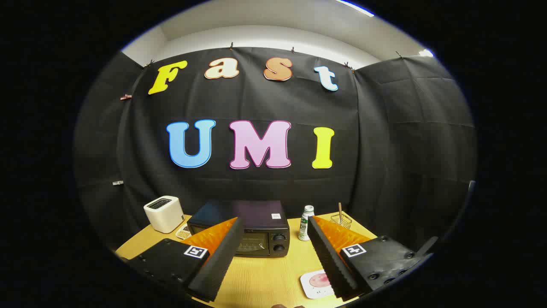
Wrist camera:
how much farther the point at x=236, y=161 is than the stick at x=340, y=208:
19 cm
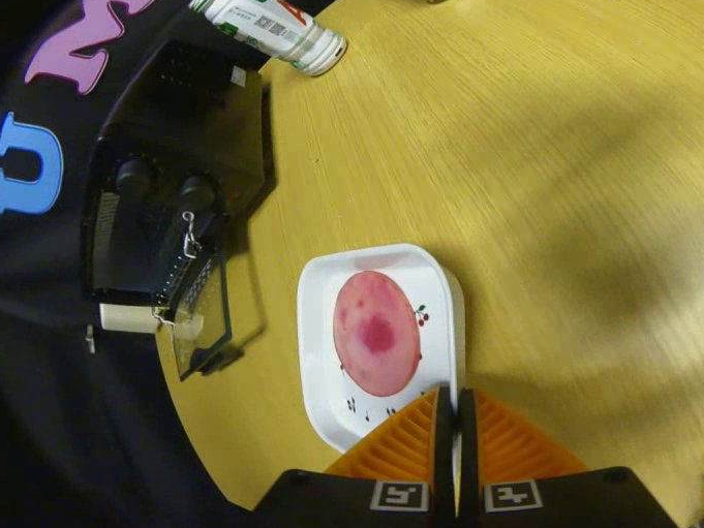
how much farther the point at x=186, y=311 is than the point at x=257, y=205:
8 cm
